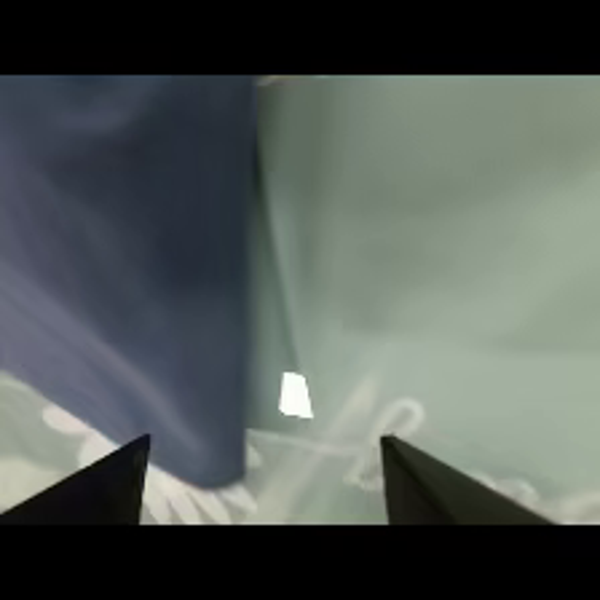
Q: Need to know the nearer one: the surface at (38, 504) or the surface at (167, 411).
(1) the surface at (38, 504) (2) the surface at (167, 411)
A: (1)
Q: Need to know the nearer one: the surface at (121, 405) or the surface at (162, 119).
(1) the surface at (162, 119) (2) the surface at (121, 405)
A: (1)
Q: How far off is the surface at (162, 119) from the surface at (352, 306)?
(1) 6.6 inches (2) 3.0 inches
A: (2)
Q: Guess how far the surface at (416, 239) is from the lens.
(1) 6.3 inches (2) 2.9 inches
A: (1)
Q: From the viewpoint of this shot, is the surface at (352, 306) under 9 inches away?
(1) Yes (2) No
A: (1)
